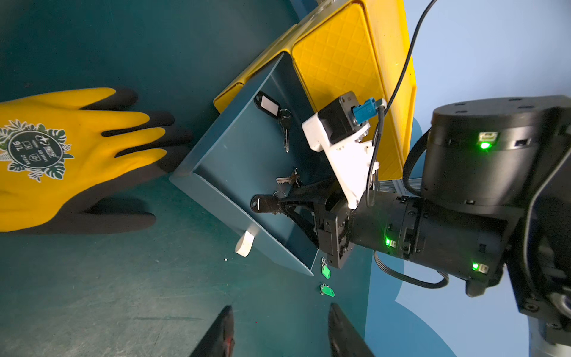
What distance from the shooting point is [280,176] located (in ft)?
0.885

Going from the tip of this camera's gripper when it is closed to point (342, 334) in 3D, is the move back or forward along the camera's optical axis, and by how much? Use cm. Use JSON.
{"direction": "back", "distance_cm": 2.4}

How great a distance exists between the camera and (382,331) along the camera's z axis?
72.0 centimetres

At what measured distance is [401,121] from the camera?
9.77 inches

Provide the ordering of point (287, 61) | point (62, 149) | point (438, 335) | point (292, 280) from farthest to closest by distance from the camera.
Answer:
point (438, 335)
point (292, 280)
point (287, 61)
point (62, 149)

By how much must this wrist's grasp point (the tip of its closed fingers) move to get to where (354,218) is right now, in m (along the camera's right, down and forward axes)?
(0.067, -0.026, 0.090)

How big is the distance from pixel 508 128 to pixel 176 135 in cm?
26.1

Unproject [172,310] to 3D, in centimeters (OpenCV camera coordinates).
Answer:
(-13.3, 13.6, 24.2)

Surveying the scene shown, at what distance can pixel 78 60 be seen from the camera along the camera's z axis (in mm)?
192

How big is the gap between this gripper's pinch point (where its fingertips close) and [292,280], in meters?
0.340

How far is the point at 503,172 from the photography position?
0.110m

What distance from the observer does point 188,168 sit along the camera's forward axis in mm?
163

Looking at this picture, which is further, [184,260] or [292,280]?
[292,280]

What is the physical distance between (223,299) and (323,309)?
11.79 inches

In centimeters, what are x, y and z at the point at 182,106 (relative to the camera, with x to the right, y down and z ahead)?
(-13.0, -10.4, 26.1)

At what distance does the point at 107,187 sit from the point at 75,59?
12.1 cm

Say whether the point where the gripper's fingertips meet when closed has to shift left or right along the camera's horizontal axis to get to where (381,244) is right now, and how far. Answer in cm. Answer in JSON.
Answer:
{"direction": "right", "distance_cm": 8.6}

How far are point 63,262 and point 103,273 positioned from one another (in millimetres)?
32

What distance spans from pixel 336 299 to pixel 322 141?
0.508m

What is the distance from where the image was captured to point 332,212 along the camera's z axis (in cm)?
17.8

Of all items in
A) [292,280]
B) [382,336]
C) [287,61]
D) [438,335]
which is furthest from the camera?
[382,336]

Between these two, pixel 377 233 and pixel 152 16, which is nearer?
pixel 377 233

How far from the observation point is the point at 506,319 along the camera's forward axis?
582 millimetres

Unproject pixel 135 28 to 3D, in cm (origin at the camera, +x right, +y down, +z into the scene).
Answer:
(-16.7, -17.4, 22.7)

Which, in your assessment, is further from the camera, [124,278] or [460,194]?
[124,278]

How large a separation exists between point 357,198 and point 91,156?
0.237m

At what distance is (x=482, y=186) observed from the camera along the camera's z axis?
0.117 m
